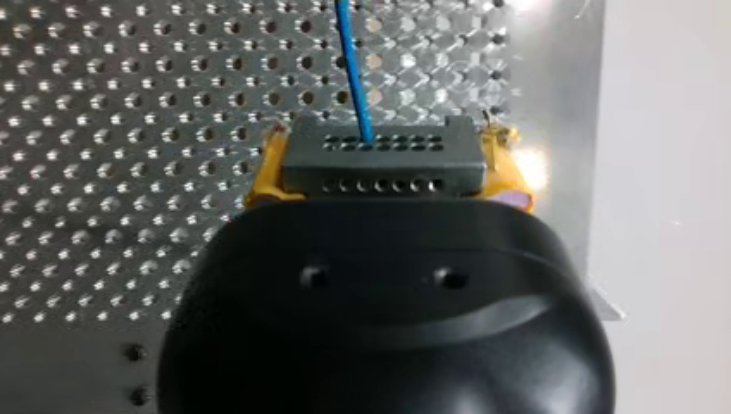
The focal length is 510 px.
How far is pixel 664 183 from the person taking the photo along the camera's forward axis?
33.1 centimetres

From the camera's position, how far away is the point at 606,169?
0.33 metres

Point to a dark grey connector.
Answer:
(380, 156)

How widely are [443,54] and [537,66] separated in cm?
5.5

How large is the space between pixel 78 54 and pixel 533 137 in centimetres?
27.1

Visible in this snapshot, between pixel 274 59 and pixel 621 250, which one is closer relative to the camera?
pixel 274 59

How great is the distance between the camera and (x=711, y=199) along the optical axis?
33.4 cm

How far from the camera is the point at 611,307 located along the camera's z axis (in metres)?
0.35

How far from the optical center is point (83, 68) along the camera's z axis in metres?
0.30

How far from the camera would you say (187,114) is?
30.8cm

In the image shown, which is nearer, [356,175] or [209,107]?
[356,175]

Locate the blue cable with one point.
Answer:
[352,59]

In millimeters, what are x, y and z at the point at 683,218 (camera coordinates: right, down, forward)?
(207, 4, 336)

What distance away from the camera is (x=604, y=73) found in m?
0.31

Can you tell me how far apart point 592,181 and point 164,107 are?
0.854ft

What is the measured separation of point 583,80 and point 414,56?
0.10 m

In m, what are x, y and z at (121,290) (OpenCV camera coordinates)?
(-0.151, 0.049, 0.324)

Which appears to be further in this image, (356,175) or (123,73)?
(123,73)

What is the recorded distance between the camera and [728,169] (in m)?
0.33
